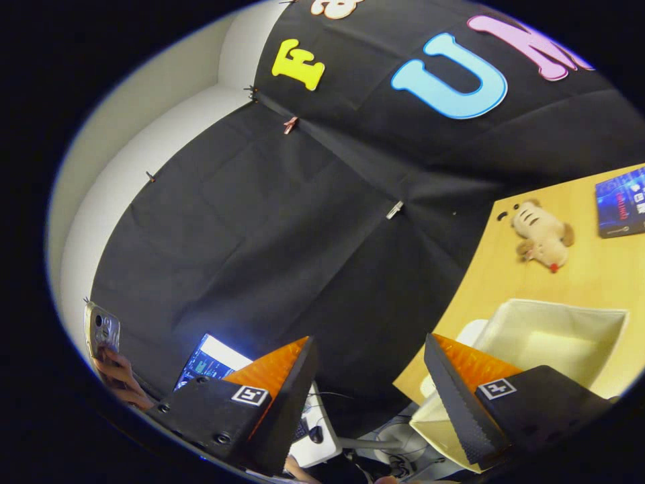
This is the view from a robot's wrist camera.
> Pixel x=242, y=214 and pixel x=345, y=364: which one is nearer to the camera? Return JSON.
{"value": "pixel x=345, y=364"}
> Which one is deeper in the image, pixel x=243, y=349 or pixel x=508, y=297? Return JSON.
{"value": "pixel x=243, y=349"}
> Pixel x=347, y=216 from pixel x=243, y=349, distance in metres? A rough figure will do. Return JSON.
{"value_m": 0.79}
> Depth of pixel x=334, y=269 from the viewer in metres? A rough figure will do. Return JSON.
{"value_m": 0.89}
> What depth does the camera see pixel x=347, y=216 at in metres? A rough figure will do. Return JSON.
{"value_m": 0.95}
> Let me know whether pixel x=448, y=178 is farther from the camera than 1 m. Return JSON.
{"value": false}
